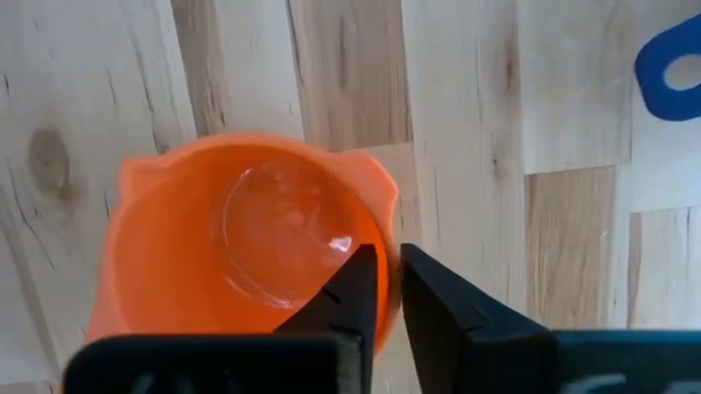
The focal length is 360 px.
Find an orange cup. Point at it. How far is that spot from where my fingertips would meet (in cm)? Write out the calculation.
Where the fingertips would meet: pixel (392, 260), depth ≈ 10.9 cm
Orange cup: pixel (249, 212), depth ≈ 14.4 cm
Forward = object depth - fingertip depth = 14.4 - 10.9 = 3.5 cm
Right of the fingertips ≈ -5.5 cm
Down from the fingertips ≈ -1.3 cm
Straight-line distance = √(forward² + right² + down²) = √(3.5² + (-5.5)² + (-1.3)²) = 6.6 cm
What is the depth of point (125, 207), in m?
0.099
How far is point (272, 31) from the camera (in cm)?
13.9
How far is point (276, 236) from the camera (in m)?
0.146
